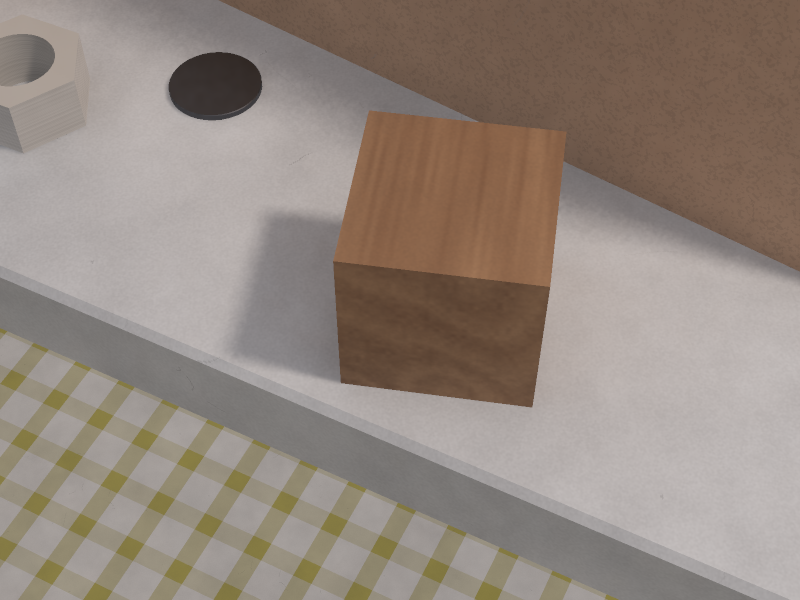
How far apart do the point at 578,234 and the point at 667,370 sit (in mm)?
46

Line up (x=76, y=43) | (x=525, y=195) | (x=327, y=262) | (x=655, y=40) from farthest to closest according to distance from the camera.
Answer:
(x=76, y=43)
(x=327, y=262)
(x=655, y=40)
(x=525, y=195)

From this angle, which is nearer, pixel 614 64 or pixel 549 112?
pixel 614 64

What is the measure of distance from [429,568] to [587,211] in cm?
101.6

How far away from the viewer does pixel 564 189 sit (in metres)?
0.34

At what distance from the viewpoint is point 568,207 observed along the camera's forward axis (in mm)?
338

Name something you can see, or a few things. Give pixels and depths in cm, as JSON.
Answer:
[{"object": "coin", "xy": [215, 86], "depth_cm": 36.3}]

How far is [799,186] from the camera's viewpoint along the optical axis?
30.7 cm

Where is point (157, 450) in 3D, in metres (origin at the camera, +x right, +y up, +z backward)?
(-0.259, -0.161, -1.395)

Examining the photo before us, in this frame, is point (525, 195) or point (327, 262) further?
point (327, 262)

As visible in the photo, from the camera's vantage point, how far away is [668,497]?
286mm

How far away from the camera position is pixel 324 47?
37.5 cm

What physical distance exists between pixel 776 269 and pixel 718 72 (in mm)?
57

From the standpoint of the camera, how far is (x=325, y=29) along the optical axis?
369 mm

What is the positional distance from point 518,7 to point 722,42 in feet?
0.18

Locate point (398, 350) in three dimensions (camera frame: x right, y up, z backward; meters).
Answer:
(0.000, -0.011, -0.291)

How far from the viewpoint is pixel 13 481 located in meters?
1.37

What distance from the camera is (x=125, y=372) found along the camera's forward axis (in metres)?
0.33
